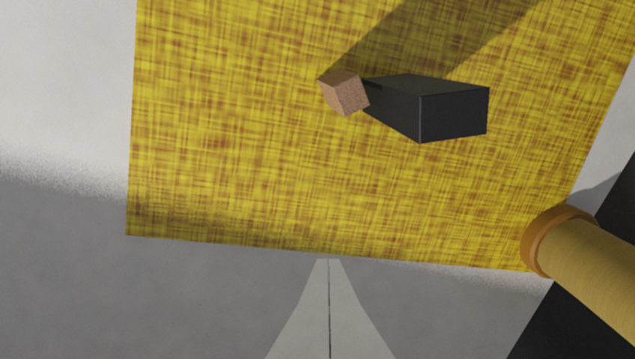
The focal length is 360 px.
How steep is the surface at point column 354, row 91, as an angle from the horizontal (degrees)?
0 deg
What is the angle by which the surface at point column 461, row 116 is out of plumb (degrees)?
90 deg
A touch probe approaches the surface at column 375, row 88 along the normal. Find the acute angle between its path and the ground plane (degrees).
0 deg
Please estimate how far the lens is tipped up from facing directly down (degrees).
23 deg
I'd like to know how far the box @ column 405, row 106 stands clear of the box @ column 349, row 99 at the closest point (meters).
0.012 m
